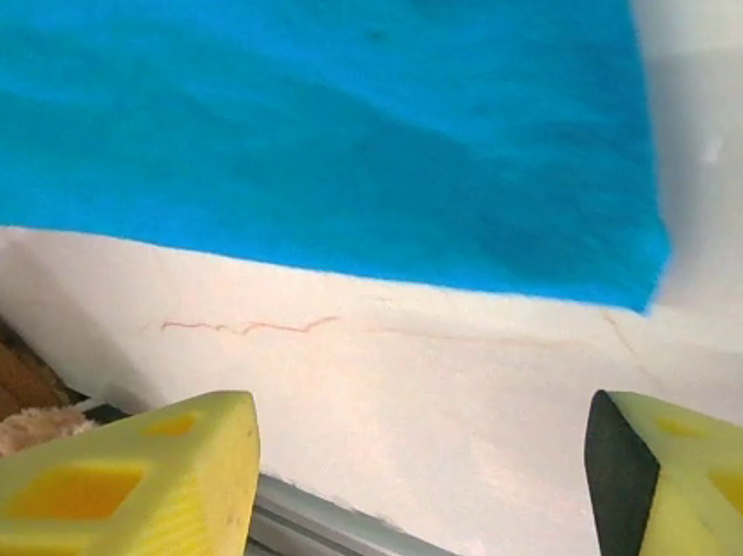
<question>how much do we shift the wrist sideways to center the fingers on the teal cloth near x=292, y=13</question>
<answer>Left by 2.4 cm</answer>
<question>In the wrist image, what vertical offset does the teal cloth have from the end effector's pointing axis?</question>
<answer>Up by 4.4 cm</answer>
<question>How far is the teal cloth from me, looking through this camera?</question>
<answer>12.1 cm</answer>
